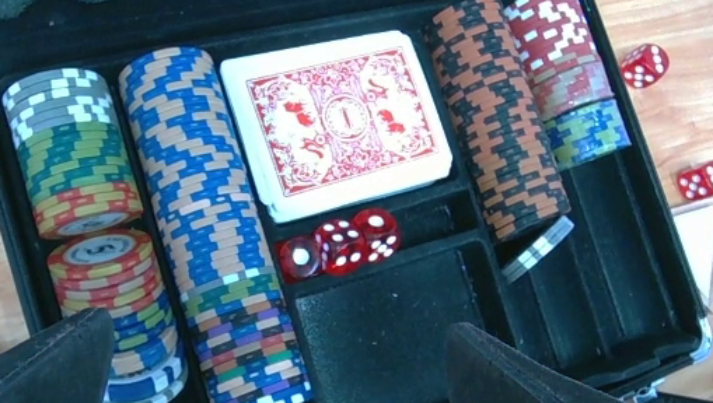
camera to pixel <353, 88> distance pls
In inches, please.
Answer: 11 in
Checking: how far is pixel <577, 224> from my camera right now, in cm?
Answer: 33 cm
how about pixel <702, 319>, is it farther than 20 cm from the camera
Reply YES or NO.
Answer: YES
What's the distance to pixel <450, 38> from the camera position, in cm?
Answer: 29 cm
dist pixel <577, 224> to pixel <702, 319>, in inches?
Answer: 3 in
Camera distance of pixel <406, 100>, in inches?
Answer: 11 in
